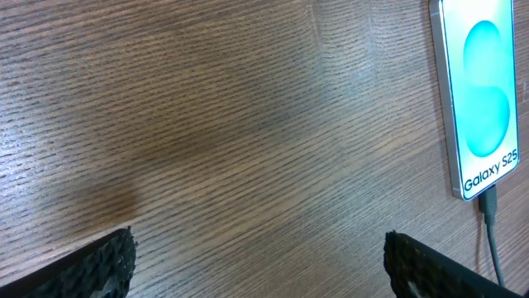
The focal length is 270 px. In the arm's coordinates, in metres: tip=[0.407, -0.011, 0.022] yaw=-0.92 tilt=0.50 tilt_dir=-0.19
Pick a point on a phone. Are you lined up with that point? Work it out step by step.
Phone: at (473, 25)
Going straight down, the gripper lands at: (234, 211)
Offset right in the picture ≈ 0.157 m
Offset up in the picture ≈ 0.103 m
Picture right, in the arm's axes = (cos(yaw), sin(yaw)) = (cos(-0.92), sin(-0.92)) = (0.606, -0.796)
Picture up, in the arm's axes = (-sin(yaw), cos(yaw)) = (0.796, 0.606)
Move = offset right · picture right + offset up · picture up = 0.157 · (0.606, -0.796) + 0.103 · (0.796, 0.606) = (0.177, -0.063) m
New position = tip + move = (0.407, -0.011) + (0.177, -0.063) = (0.584, -0.074) m
Distance to move = √(0.177² + (-0.063)²) = 0.188 m
Lined up (within 0.02 m)? 0.188 ≥ 0.02, so no
